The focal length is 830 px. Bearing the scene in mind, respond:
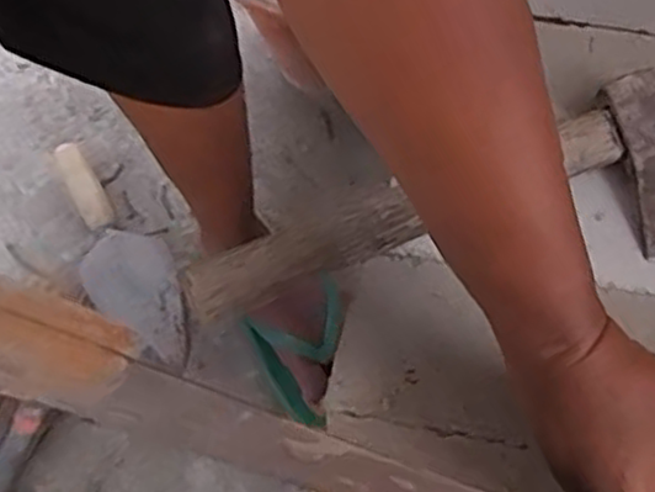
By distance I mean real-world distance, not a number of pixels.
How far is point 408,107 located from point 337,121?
0.743m

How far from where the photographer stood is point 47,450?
87.3 centimetres

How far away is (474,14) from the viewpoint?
0.942ft

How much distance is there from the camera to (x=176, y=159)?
741 mm

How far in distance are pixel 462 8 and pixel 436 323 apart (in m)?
0.211

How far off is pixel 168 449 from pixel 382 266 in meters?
0.466

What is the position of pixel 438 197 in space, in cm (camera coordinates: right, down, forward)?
(4.6, -1.9, 32.4)

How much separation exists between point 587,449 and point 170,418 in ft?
2.031

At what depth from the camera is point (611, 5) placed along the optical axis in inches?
20.85

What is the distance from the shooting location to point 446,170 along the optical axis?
31.3cm

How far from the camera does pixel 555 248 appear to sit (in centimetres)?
32.4

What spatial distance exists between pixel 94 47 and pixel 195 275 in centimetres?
25.7

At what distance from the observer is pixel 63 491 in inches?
33.50

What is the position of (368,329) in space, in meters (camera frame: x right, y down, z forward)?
(0.025, 0.046, 0.457)

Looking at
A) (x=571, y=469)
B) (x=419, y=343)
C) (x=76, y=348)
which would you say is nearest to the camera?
(x=76, y=348)

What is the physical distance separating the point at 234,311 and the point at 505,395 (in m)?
0.148

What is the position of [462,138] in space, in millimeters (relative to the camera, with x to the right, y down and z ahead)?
(52, -40, 306)

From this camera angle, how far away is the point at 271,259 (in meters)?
0.454

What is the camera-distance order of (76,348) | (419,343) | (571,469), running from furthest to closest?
1. (419,343)
2. (571,469)
3. (76,348)

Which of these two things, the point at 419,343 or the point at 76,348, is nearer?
the point at 76,348

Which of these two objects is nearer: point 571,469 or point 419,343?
point 571,469

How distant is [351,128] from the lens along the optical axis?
3.382 ft

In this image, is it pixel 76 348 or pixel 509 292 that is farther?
pixel 509 292
